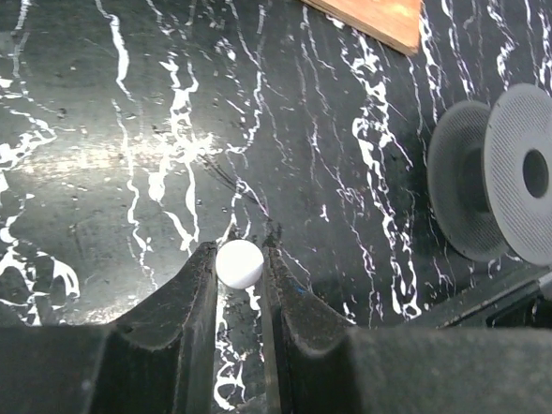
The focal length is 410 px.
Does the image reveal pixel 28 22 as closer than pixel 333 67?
Yes

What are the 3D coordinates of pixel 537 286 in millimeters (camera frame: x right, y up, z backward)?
(353, -107, -573)

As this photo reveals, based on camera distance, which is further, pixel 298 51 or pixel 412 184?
pixel 412 184

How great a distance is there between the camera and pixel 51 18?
0.863 feet

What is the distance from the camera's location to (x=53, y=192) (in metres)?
0.26

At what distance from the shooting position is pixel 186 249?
0.31 m

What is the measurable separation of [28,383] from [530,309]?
637mm

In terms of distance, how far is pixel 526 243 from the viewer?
17.28 inches

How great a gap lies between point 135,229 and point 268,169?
12.5 centimetres

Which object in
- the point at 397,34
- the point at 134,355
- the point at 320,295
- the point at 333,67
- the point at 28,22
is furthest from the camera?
the point at 397,34

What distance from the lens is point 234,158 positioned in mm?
334

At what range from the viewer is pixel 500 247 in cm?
53.2

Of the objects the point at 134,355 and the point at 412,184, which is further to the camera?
the point at 412,184

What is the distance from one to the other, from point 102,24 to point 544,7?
0.67m

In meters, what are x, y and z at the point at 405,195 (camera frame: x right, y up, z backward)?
(0.137, 0.013, -0.445)

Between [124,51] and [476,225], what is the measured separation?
43.5cm

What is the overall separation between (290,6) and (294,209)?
19.0 centimetres

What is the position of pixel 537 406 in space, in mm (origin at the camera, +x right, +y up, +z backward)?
(20, -15, -32)

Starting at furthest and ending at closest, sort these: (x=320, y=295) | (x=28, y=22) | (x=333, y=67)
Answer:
(x=333, y=67), (x=320, y=295), (x=28, y=22)

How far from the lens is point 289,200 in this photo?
36.1 centimetres

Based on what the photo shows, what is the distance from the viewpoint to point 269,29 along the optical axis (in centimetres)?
36.1

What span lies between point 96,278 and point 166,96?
0.474ft

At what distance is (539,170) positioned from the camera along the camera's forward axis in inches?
18.99
